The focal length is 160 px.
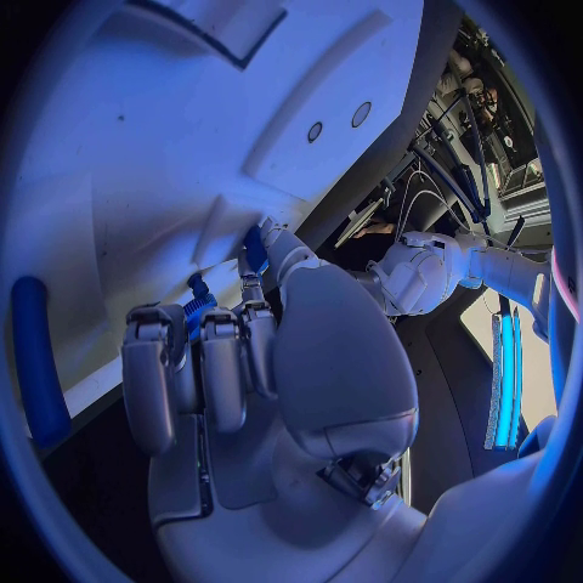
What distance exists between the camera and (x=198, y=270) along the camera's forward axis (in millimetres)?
125

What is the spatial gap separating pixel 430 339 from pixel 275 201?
272.3 cm

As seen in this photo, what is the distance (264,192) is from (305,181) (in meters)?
0.04

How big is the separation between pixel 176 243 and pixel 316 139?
0.341 feet

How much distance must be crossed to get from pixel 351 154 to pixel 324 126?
84mm

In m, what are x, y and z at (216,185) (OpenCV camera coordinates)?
(-0.038, -0.046, 0.077)

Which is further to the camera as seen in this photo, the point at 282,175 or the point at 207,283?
the point at 207,283

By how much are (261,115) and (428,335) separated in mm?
2844

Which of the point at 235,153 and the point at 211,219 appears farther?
the point at 211,219

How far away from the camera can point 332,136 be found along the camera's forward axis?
0.10m

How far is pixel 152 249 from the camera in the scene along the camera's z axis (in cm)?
7.1

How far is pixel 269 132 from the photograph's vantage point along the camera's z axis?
0.07 m

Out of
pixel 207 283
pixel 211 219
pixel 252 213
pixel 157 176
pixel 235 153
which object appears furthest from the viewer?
pixel 207 283

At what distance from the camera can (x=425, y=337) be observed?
1911 millimetres

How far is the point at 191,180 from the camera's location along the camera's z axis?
0.206 feet

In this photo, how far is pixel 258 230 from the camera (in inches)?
4.81

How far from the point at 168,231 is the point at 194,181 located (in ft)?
0.09

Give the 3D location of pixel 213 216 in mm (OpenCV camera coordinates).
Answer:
(-45, -36, 90)

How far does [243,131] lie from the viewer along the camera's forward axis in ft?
0.21

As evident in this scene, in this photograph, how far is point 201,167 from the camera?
2.41 inches

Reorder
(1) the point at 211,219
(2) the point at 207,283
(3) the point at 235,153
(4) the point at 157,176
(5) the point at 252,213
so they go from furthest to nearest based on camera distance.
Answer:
(2) the point at 207,283
(5) the point at 252,213
(1) the point at 211,219
(3) the point at 235,153
(4) the point at 157,176

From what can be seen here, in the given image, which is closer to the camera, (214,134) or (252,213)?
(214,134)

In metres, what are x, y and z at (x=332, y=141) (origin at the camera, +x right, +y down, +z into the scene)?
(0.035, -0.093, 0.105)
